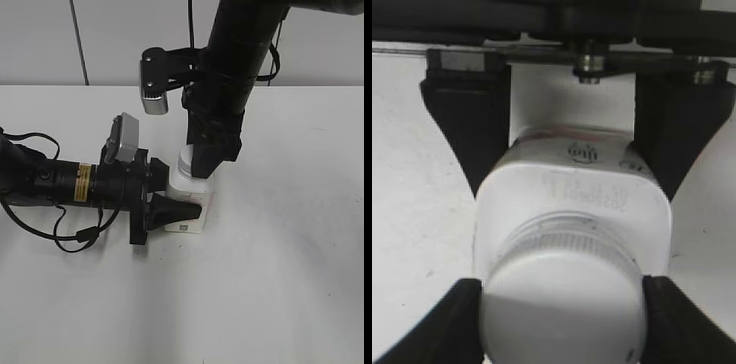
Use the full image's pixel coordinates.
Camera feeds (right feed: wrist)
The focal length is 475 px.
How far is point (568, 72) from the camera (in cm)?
22.2
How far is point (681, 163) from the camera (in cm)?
16.2
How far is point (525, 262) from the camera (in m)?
0.106
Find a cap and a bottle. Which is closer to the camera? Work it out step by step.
Cap: at (561, 325), depth ≈ 10.8 cm
Bottle: at (576, 189), depth ≈ 13.2 cm
Depths: 10.8 < 13.2
Answer: cap
